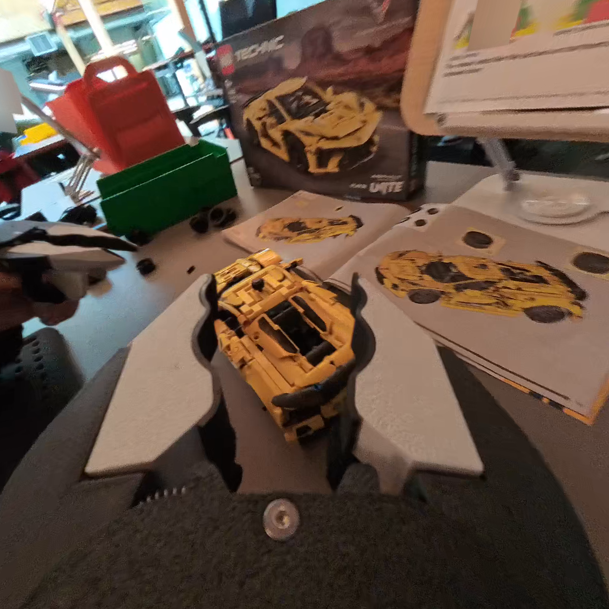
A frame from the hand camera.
**I want to know how far the surface at (553, 270) is from the camera.
(A) 80 cm
(B) 21 cm
(C) 51 cm
(D) 33 cm**
(D) 33 cm

**Using depth, how far is the surface at (249, 305) from the surface at (136, 269)?
(A) 37 cm
(B) 70 cm
(C) 135 cm**
(A) 37 cm

**Where along the depth axis is the surface at (136, 269), counting from the camera?
(A) 55 cm
(B) 27 cm**
(A) 55 cm

**Taking depth into account, what's the distance between the surface at (371, 43) and the surface at (553, 270)?
(A) 24 cm
(B) 35 cm**
(B) 35 cm

**Please report the distance between the lens and the surface at (377, 88).
(A) 66 cm
(B) 43 cm
(C) 154 cm
(D) 101 cm**
(B) 43 cm

**How far is the surface at (587, 290) away from the surface at (377, 88)?
(A) 23 cm
(B) 35 cm**
(B) 35 cm

**How much further from the camera does the surface at (94, 212) appear to be than the surface at (249, 305)?
(A) 23 cm
(B) 5 cm
(C) 50 cm
(D) 11 cm**
(C) 50 cm

**Could you estimate how far the surface at (587, 290) is from the camera?
(A) 57 cm
(B) 30 cm
(C) 108 cm**
(B) 30 cm

